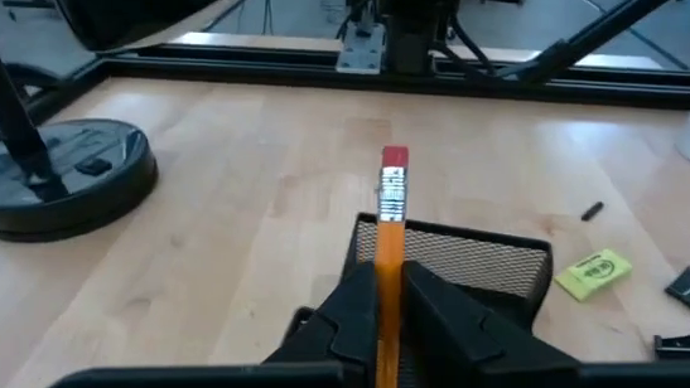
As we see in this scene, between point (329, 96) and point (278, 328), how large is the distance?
0.30 m

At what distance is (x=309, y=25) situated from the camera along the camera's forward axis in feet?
9.93

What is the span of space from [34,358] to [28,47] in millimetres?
3566

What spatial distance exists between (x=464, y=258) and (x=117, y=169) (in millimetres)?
246

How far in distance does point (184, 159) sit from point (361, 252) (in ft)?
0.65

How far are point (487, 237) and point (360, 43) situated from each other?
0.38 metres

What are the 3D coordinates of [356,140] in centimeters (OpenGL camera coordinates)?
(1.1, 5.0, -38.7)

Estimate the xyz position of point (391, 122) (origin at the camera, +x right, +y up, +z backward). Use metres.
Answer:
(0.047, 0.072, -0.415)

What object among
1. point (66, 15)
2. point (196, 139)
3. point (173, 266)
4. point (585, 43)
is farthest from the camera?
point (585, 43)

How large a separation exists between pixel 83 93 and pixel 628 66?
660 mm

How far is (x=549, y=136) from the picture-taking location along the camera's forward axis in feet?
1.31

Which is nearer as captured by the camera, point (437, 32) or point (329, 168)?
point (329, 168)

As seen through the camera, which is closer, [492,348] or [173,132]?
[492,348]

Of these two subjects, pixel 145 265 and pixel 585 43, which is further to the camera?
pixel 585 43

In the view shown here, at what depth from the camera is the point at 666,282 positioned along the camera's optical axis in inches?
10.04

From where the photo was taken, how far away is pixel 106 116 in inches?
16.44

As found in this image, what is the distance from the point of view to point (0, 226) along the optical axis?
0.882 feet

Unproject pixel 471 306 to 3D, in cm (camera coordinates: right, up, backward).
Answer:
(2.4, -2.1, -7.6)

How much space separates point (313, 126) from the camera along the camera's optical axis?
40.8cm

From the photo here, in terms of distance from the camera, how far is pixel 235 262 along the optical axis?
0.27 meters

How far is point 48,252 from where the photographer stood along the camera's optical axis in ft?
0.88

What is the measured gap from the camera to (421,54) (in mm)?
457

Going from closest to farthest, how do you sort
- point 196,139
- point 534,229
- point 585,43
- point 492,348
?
point 492,348, point 534,229, point 196,139, point 585,43
